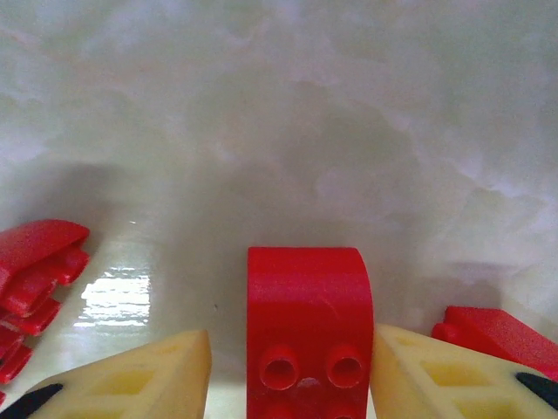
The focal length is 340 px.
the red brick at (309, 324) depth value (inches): 3.1
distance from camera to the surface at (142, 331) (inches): 3.9
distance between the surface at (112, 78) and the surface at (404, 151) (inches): 3.2
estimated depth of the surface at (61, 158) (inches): 3.5
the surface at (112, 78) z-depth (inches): 3.4
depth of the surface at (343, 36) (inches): 3.5
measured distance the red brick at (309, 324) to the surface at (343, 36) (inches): 2.9
